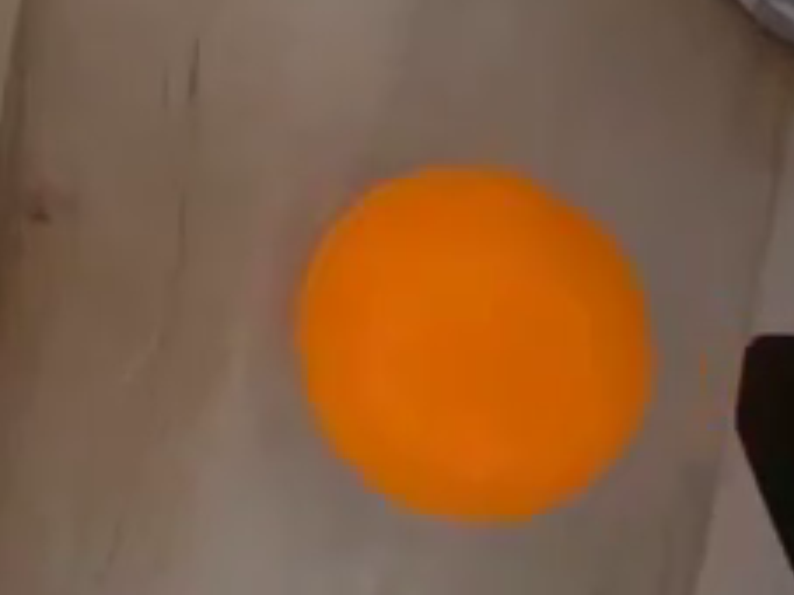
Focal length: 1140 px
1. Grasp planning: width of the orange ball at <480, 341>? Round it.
0.05 m
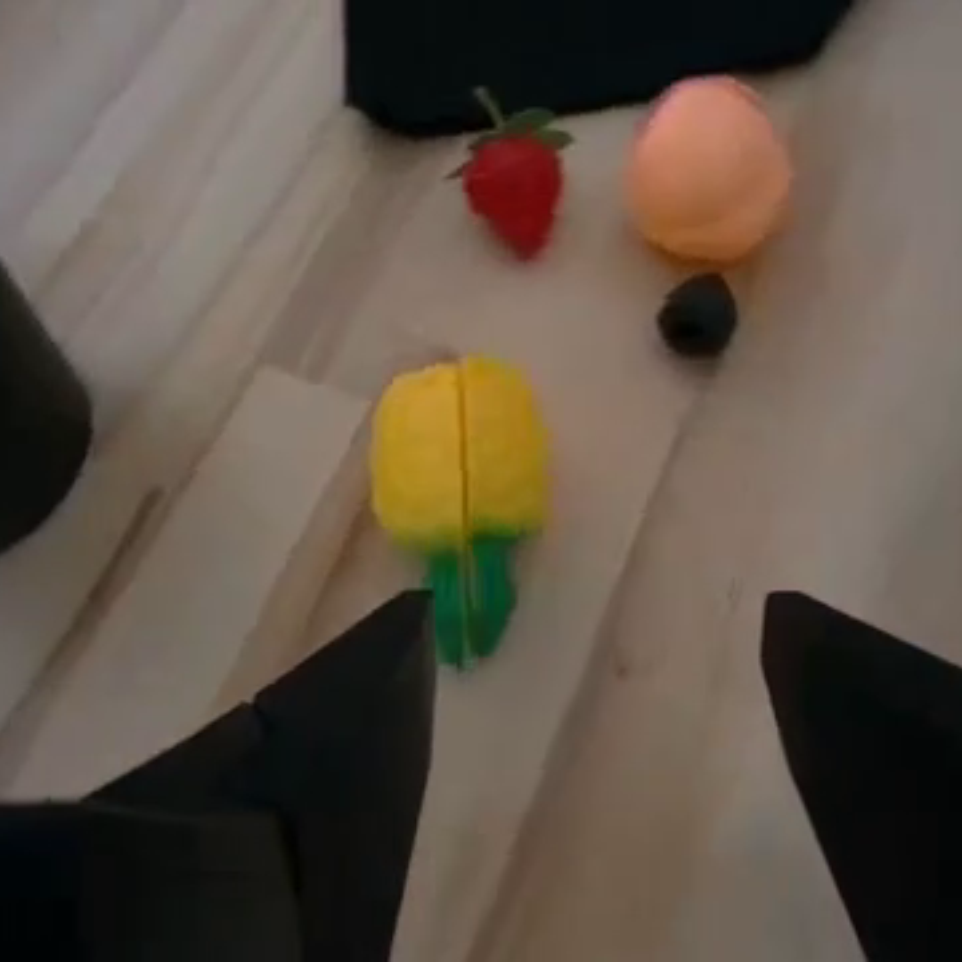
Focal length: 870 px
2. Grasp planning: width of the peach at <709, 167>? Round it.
0.05 m
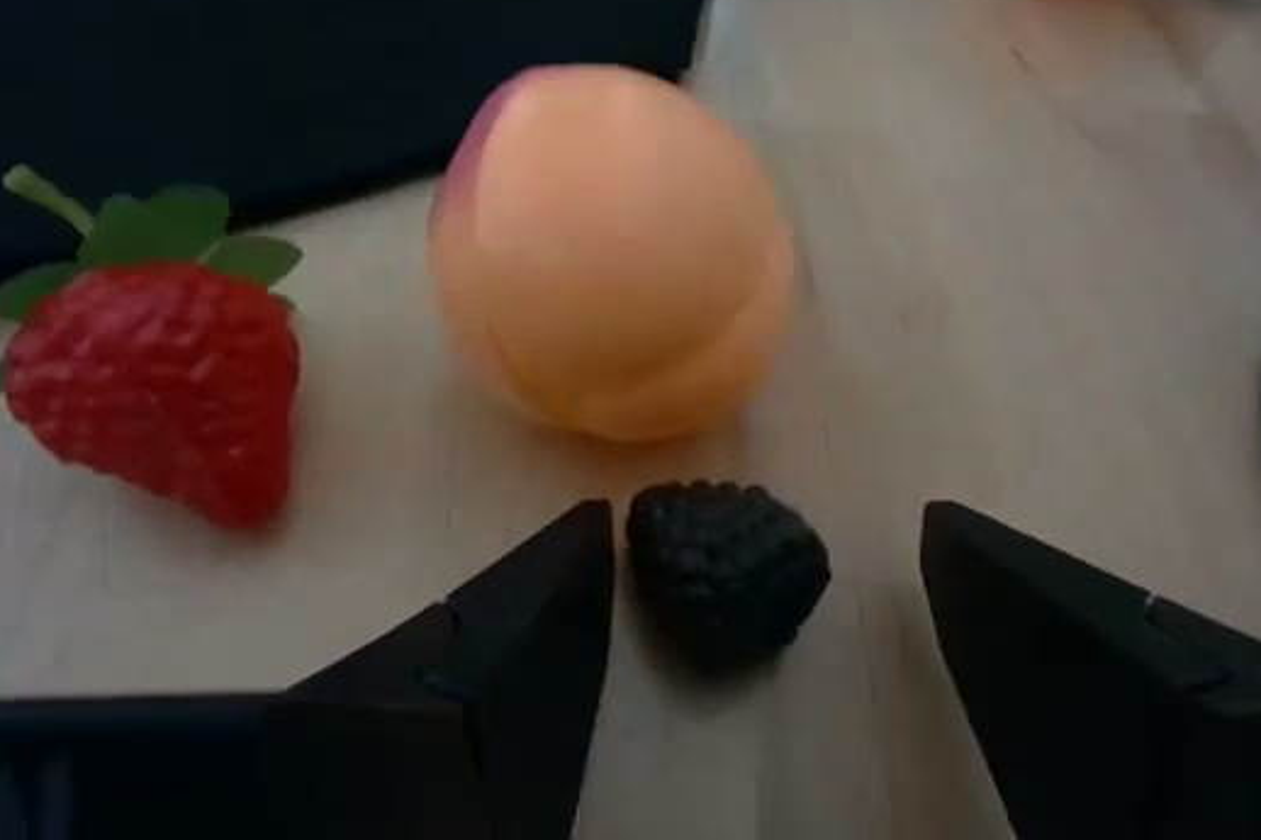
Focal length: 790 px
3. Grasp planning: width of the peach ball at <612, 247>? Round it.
0.05 m
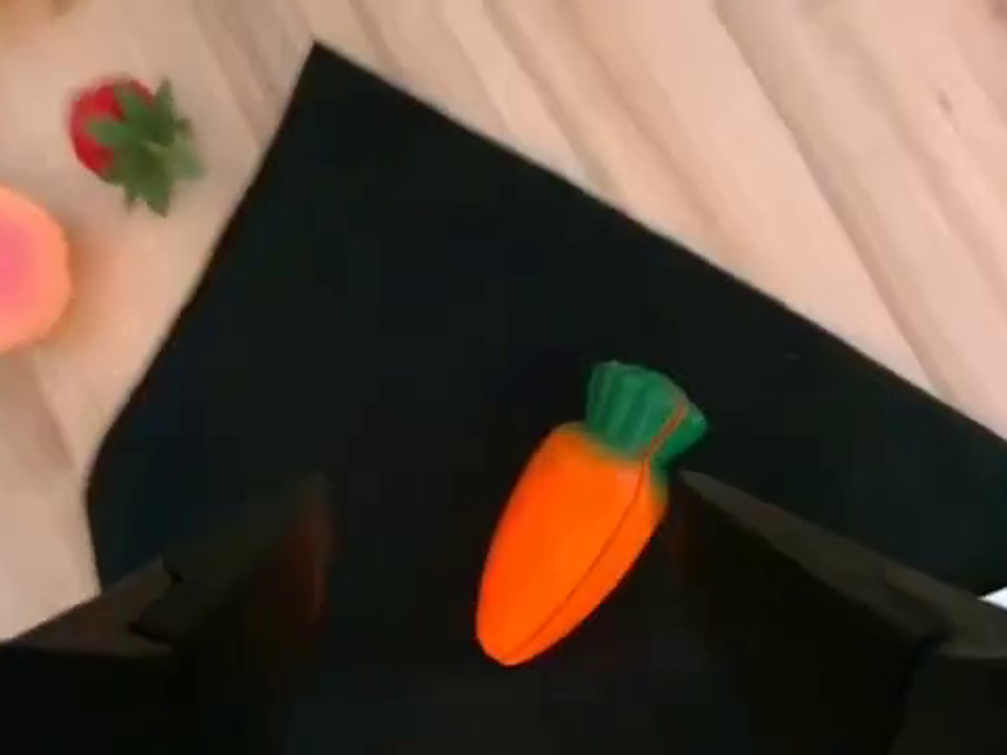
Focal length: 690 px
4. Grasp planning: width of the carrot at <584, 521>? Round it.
0.04 m
